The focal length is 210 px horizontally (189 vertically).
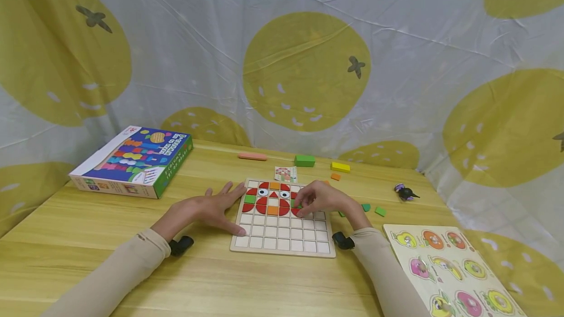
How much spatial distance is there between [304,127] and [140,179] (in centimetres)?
44.8

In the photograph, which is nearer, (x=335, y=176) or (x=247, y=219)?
(x=247, y=219)

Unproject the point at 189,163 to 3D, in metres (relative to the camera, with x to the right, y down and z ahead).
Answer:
(-0.259, 0.017, 0.613)

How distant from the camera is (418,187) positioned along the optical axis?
0.680 metres

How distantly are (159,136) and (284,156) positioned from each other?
372mm

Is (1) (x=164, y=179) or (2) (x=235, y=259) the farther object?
(1) (x=164, y=179)

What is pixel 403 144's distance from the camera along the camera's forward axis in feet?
2.241

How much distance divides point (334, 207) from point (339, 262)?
0.127 m

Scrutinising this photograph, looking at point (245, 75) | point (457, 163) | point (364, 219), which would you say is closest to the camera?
point (364, 219)

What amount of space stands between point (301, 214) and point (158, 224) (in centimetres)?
29.9

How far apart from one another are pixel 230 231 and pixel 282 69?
1.449 feet

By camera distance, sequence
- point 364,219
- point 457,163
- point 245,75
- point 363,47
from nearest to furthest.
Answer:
point 364,219 < point 363,47 < point 245,75 < point 457,163

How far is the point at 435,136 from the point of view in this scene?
2.178ft

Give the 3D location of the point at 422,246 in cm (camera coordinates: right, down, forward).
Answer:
(33.9, 23.5, 50.6)

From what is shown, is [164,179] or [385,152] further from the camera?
[385,152]

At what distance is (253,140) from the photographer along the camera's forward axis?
0.709m

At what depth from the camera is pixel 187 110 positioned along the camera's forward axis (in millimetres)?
643

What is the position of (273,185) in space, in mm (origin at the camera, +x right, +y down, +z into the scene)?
(-23, 81, 593)

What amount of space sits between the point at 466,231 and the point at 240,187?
0.622 m

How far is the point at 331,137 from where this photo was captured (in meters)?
0.681

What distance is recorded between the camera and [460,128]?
2.006ft

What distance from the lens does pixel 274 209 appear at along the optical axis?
52.8cm

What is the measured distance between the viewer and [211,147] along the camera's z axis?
69.1 centimetres
